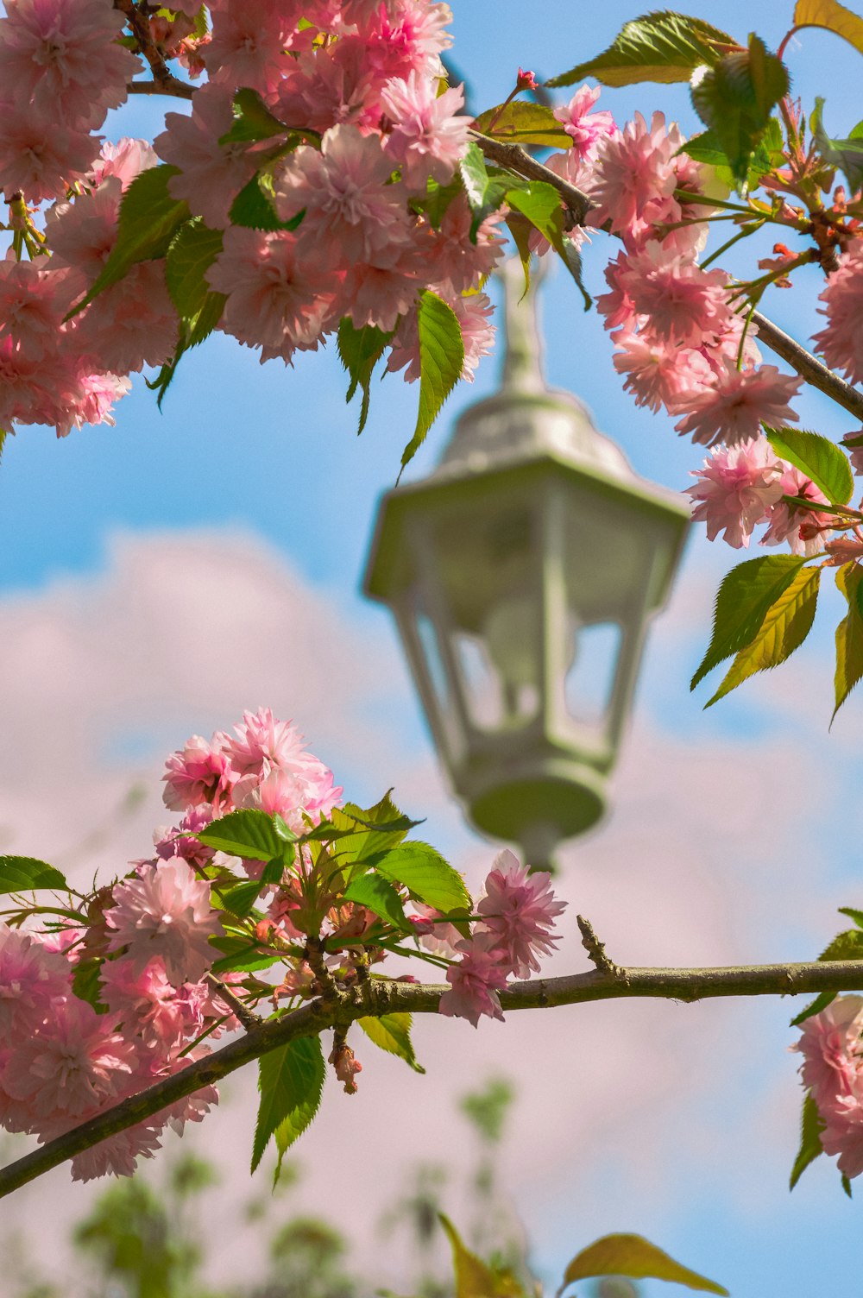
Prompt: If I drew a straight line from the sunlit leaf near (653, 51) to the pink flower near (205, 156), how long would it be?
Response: Around 0.153 m.

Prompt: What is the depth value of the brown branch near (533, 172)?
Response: Roughly 0.787 m from the viewpoint.

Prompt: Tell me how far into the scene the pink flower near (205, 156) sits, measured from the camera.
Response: The depth is 0.722 m.

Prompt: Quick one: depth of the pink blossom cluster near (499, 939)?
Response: Maybe 0.844 m.

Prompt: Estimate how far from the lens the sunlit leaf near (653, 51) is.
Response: Estimated at 0.737 m.

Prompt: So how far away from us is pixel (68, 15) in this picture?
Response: Estimated at 0.753 m.

